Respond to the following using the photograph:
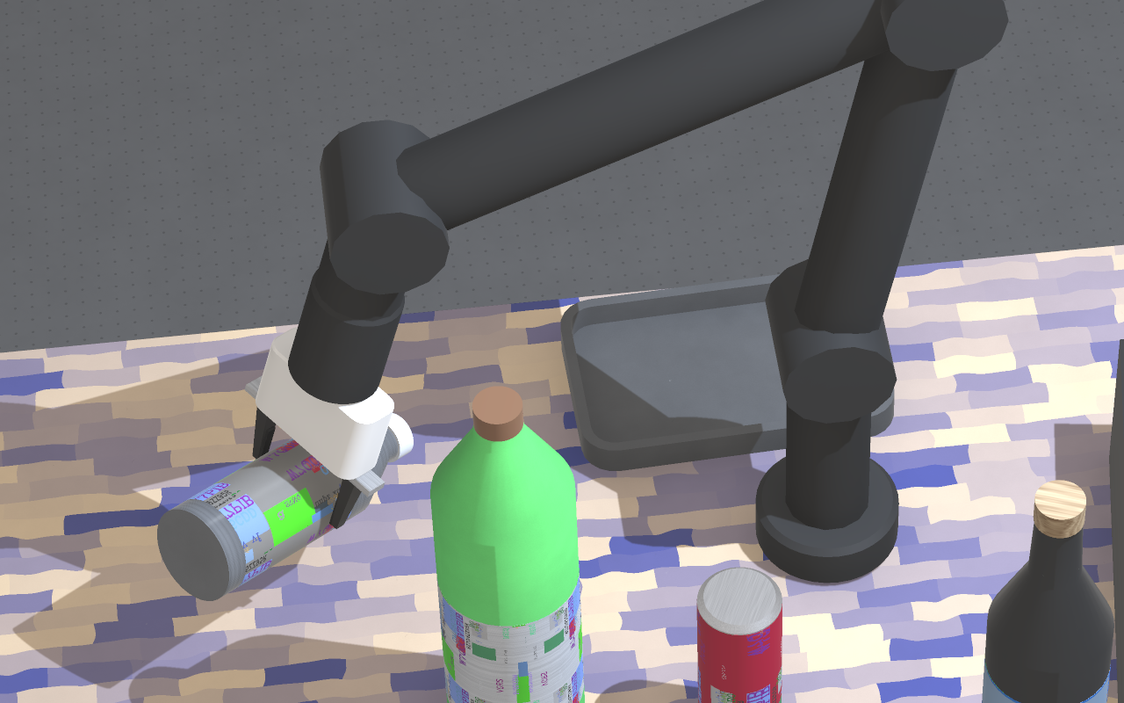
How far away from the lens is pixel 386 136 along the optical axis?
2.77 m

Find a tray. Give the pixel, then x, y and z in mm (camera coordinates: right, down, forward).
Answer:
(678, 375), at (80, 17, 3129)

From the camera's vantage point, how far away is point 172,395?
3135 mm

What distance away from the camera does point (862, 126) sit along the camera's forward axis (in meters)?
2.73

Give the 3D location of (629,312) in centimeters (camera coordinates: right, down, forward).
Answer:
(4.6, -2.7, 315.9)

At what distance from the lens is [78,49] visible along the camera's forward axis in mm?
4238

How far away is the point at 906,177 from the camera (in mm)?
2753

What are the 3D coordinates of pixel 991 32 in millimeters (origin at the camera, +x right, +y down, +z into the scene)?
(249, -185, 2651)

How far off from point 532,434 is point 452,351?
0.42 meters

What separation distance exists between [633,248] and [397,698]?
1.15 metres

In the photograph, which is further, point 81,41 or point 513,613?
point 81,41

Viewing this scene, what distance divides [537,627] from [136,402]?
1.473 ft

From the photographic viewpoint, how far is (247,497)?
9.471 ft

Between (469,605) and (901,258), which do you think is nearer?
(469,605)

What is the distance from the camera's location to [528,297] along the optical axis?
158.09 inches

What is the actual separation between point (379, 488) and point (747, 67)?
15.75 inches

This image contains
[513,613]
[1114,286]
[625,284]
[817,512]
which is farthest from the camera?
[625,284]

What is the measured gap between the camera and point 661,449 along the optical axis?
10.066 ft
